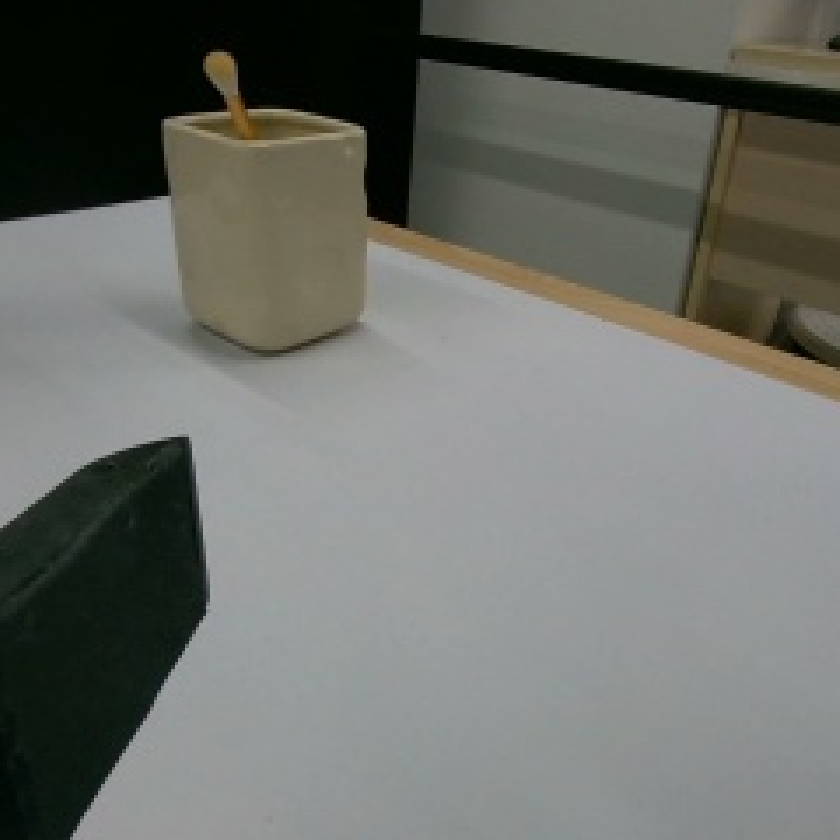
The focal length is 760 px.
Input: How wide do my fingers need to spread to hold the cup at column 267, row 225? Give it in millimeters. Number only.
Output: 97
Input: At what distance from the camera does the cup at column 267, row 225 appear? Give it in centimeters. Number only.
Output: 35.6
